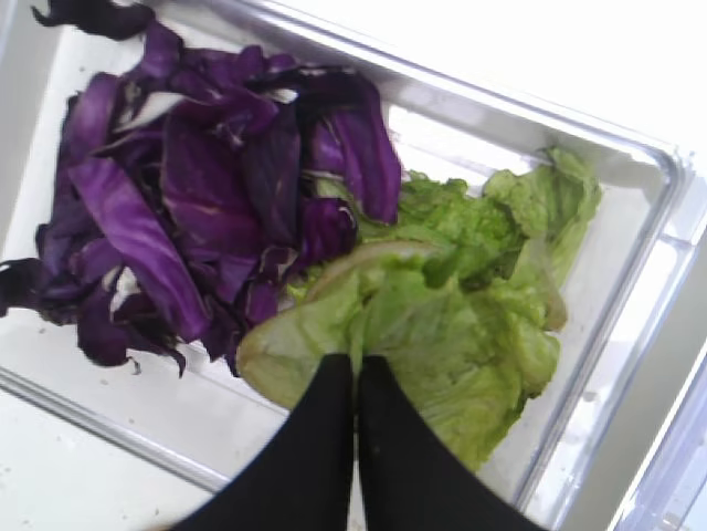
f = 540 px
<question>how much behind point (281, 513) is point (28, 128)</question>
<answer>5.7 inches.</answer>
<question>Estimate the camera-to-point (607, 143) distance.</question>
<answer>5.5 inches.</answer>
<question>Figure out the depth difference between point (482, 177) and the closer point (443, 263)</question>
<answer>1.0 inches.</answer>
